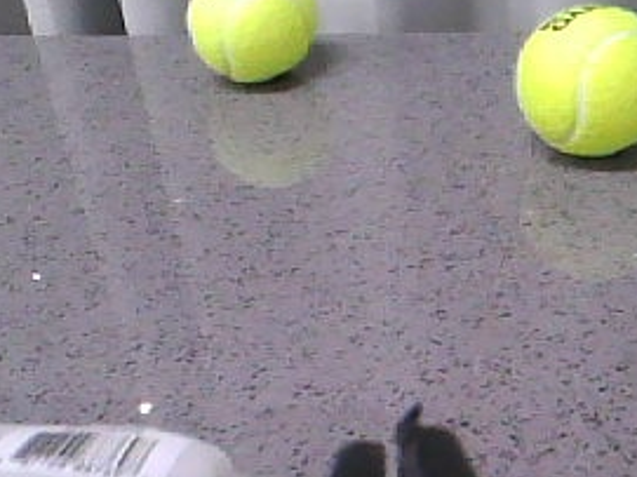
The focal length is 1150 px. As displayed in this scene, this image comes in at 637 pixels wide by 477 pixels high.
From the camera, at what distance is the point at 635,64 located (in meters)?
0.460

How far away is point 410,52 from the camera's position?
0.629m

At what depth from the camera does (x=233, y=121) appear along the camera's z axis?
22.95 inches

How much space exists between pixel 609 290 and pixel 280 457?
0.136 m

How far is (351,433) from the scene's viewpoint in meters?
0.363

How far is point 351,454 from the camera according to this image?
0.364 ft

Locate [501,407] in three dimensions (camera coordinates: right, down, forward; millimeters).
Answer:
(58, 53, 362)

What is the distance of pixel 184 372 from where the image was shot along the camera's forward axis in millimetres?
404

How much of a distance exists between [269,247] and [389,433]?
0.428ft

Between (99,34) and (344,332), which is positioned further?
(99,34)

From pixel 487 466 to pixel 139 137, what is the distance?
0.302 metres

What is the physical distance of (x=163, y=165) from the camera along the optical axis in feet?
1.799

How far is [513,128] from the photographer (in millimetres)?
531

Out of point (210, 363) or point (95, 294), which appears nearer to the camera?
point (210, 363)

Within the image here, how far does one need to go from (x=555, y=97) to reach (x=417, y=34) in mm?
197

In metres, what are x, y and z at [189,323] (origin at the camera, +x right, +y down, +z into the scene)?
(-0.048, 0.031, 0.431)

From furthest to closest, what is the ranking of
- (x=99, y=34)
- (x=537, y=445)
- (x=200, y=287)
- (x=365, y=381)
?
(x=99, y=34), (x=200, y=287), (x=365, y=381), (x=537, y=445)

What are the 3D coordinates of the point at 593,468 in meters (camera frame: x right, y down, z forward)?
(0.080, 0.067, 0.334)

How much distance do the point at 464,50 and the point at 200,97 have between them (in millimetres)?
145

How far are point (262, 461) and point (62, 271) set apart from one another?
15.7cm

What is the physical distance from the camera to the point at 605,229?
44.5cm

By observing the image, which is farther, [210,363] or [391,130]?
[391,130]

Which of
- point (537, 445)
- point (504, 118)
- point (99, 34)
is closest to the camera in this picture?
point (537, 445)
